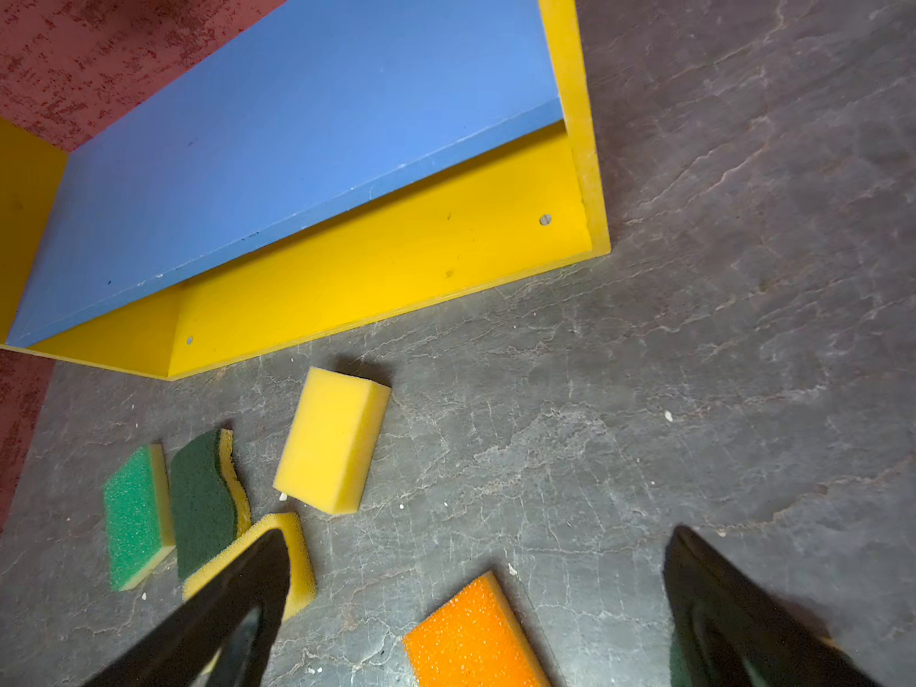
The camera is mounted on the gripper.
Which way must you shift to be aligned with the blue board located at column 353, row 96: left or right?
Left.
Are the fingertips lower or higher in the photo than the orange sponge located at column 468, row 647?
Higher.
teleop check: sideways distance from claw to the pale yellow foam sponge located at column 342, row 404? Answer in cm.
10.7 centimeters to the left.
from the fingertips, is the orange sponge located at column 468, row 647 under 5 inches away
Nope.
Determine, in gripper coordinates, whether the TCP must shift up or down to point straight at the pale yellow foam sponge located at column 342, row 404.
Down.
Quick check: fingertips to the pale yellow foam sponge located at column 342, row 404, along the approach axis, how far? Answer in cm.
19.5 centimeters.
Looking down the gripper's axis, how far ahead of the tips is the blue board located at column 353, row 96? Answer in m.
0.202 meters.
